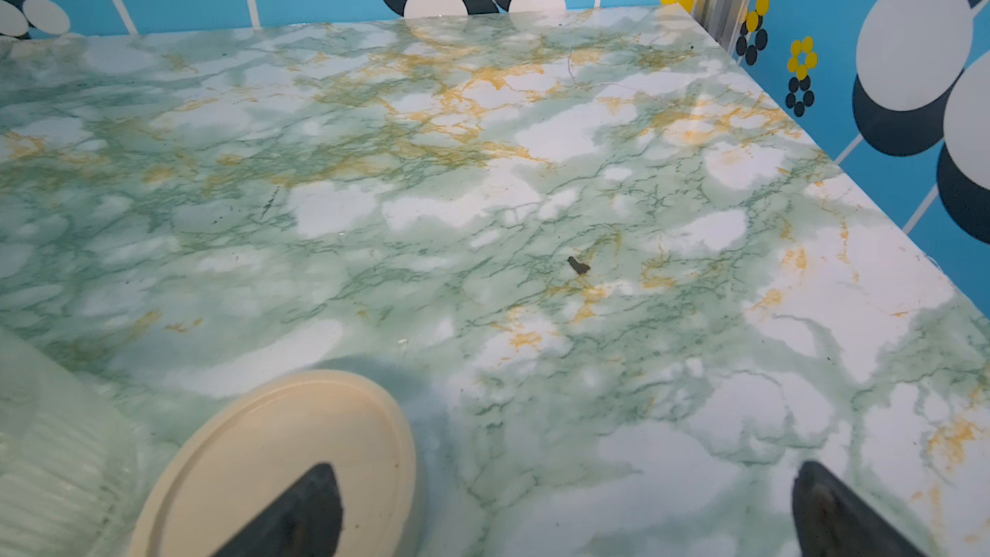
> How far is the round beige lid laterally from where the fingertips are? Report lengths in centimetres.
left by 8.2 cm
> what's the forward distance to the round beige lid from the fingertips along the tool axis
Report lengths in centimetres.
5.4 cm
